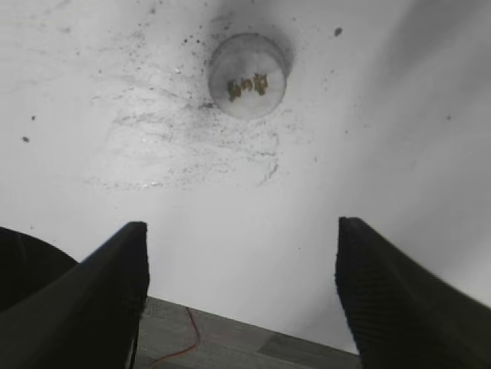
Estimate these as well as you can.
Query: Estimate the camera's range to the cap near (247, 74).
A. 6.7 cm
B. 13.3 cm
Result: B.
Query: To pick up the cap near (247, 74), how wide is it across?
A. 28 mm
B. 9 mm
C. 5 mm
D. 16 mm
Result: A.
